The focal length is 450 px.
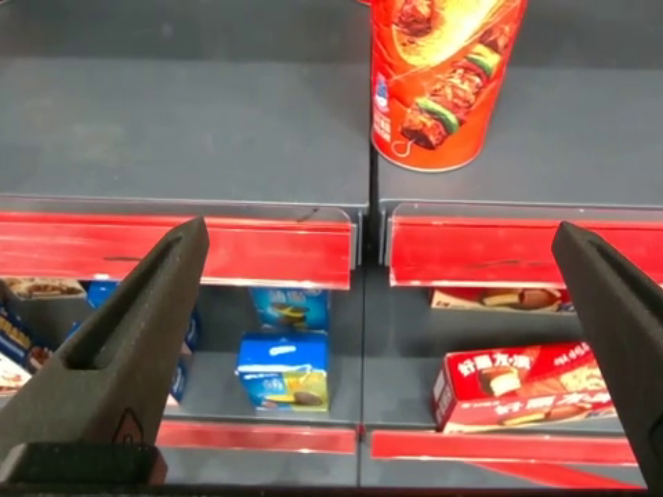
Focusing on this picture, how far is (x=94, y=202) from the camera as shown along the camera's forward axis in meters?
0.250

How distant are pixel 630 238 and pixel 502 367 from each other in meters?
0.253

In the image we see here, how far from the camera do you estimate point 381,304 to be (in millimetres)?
577

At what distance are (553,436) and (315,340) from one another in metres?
0.288

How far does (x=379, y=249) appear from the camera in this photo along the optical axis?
245 millimetres

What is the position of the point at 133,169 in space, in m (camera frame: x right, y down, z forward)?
(-0.114, -0.046, 0.264)

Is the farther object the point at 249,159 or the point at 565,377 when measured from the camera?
the point at 565,377

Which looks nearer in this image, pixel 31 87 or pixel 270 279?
pixel 270 279

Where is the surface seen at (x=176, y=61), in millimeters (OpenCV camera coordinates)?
(-112, -135, 330)

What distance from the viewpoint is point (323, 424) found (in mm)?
495

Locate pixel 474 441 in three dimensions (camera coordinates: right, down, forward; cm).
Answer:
(15.8, 21.3, 49.2)

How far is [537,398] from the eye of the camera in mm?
431

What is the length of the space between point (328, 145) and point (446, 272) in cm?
10.1

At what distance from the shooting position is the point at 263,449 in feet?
1.696

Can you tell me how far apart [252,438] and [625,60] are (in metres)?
0.491

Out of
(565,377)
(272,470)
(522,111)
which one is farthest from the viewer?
(272,470)

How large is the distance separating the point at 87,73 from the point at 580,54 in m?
0.346

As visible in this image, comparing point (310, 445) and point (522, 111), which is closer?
point (522, 111)

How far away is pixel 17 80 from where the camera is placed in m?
0.326

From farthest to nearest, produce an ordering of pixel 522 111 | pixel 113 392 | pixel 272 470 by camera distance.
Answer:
pixel 272 470
pixel 522 111
pixel 113 392

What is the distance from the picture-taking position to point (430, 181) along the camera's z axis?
0.790ft

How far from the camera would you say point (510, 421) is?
473 millimetres

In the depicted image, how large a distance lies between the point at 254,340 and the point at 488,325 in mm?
286
